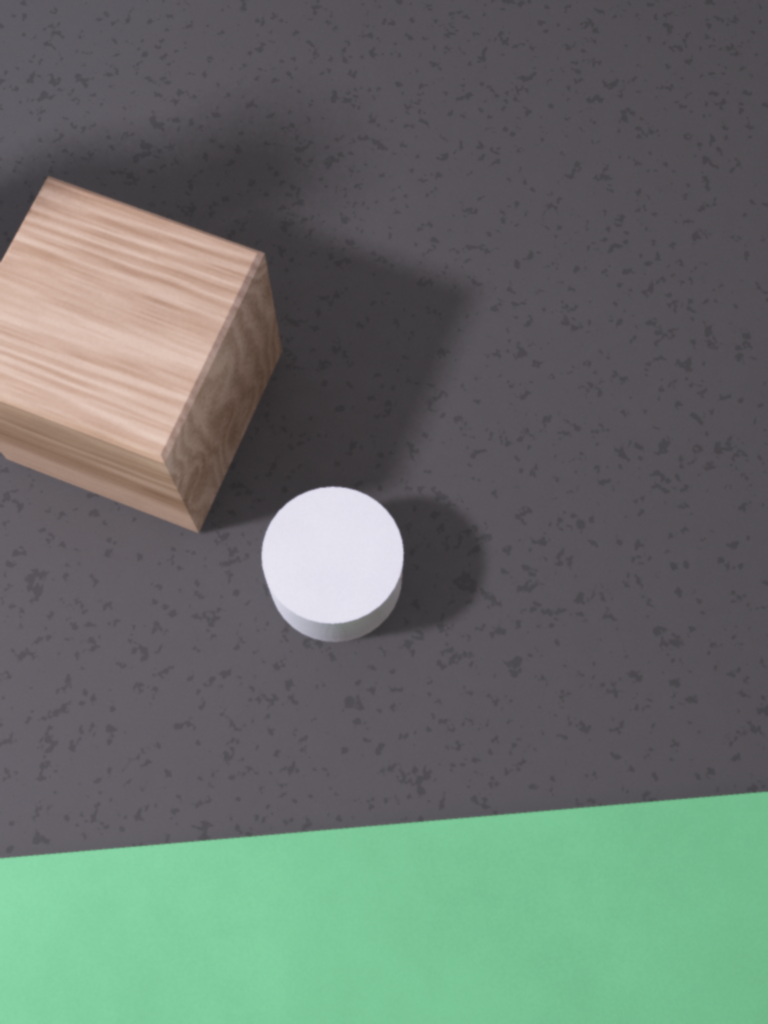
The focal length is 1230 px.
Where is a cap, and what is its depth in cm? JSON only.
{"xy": [333, 563], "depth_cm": 32.1}
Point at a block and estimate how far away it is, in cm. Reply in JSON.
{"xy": [130, 351], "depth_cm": 29.9}
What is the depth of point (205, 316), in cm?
30.2
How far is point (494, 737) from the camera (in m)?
0.33
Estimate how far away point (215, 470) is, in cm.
34.0
